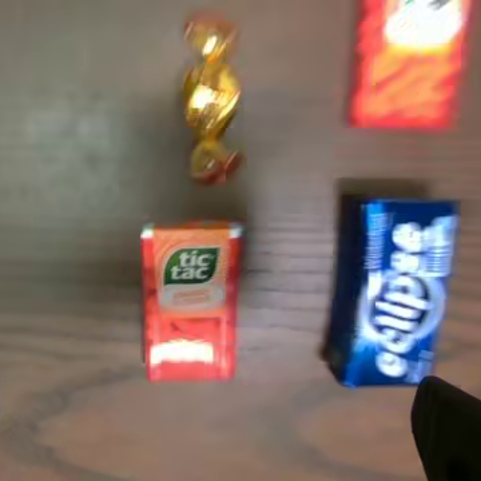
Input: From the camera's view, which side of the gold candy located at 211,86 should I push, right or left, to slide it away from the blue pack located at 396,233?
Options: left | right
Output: right
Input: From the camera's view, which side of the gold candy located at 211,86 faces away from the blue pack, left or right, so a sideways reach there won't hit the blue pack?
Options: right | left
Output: left
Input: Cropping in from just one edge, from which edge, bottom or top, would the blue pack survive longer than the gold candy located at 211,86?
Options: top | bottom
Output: top
